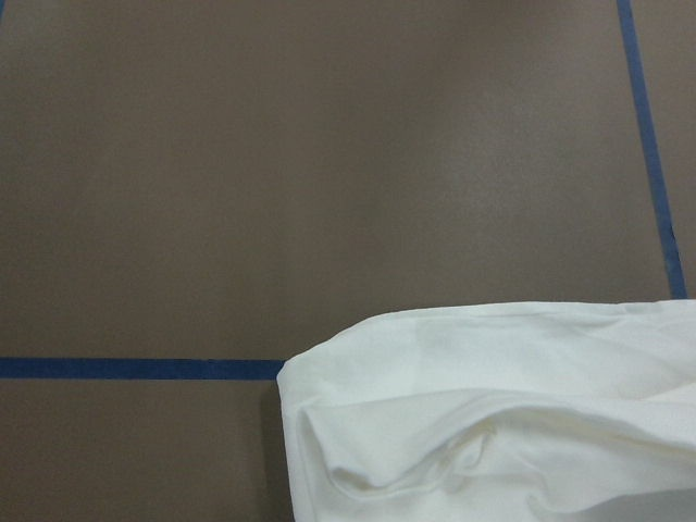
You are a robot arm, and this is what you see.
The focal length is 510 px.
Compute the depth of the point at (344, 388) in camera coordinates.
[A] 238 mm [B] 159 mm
[A]
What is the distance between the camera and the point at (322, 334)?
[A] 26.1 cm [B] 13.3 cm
[A]
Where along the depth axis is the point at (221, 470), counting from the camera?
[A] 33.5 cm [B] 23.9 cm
[B]
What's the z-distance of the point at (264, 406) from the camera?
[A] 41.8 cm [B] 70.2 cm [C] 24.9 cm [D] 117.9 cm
[C]
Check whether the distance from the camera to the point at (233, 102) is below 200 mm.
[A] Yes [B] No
[B]
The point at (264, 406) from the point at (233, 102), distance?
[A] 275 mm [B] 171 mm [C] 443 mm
[B]
